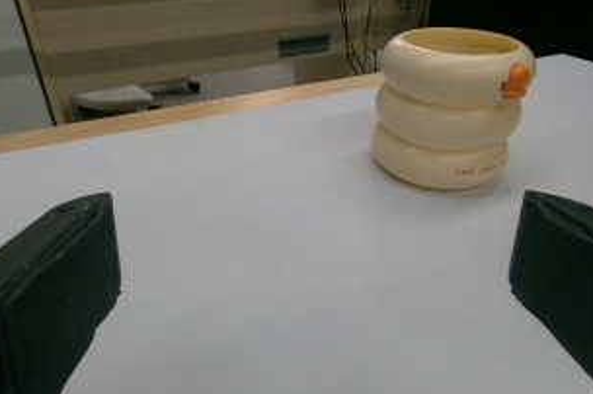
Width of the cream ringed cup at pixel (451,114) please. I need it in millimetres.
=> The cream ringed cup at pixel (451,114): about 95 millimetres.
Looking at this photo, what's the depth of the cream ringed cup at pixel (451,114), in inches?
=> Close to 10.9 inches.
